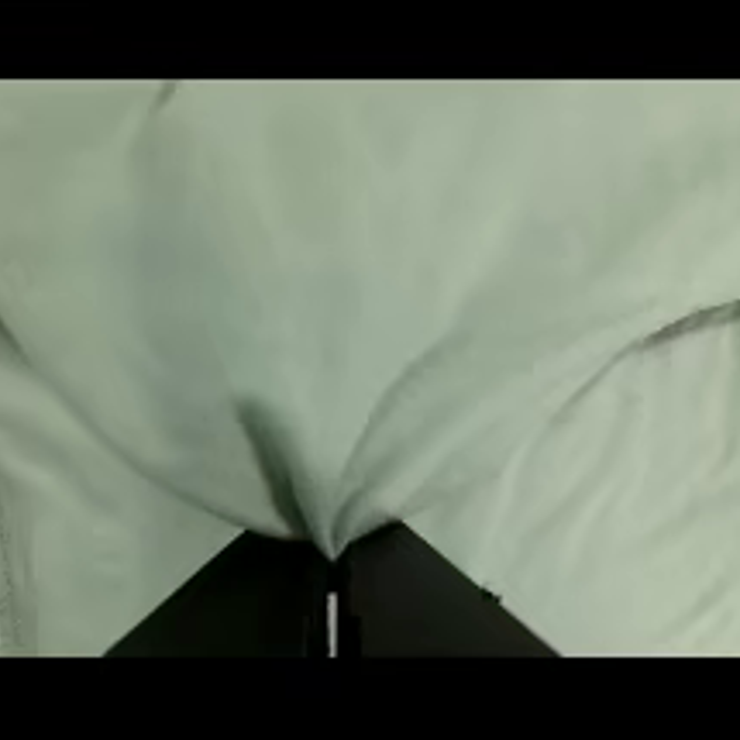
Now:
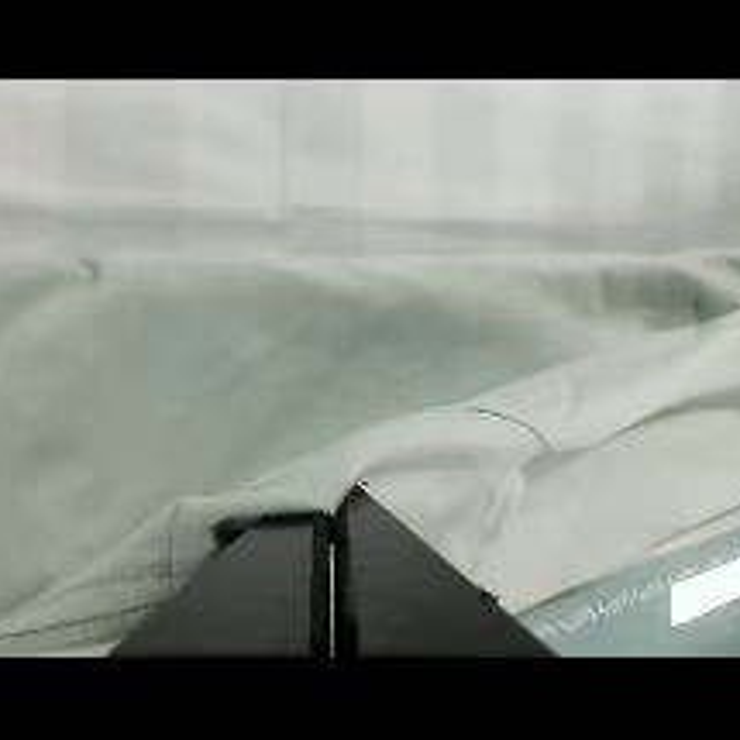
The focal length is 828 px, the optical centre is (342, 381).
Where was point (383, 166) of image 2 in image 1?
out of view
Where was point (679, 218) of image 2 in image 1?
out of view
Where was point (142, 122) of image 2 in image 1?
out of view
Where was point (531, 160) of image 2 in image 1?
out of view
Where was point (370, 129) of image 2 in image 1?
out of view
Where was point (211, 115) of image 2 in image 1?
out of view
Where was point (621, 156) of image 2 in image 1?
out of view
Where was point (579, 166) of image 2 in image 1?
out of view
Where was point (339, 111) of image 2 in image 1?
out of view
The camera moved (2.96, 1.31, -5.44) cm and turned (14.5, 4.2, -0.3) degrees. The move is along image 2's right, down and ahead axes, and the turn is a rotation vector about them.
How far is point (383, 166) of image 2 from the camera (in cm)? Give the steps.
In image 1: out of view, so can't triangulate
Estimated depth ≈ 32.7 cm
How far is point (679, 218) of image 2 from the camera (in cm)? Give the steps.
In image 1: out of view, so can't triangulate
Estimated depth ≈ 45.8 cm
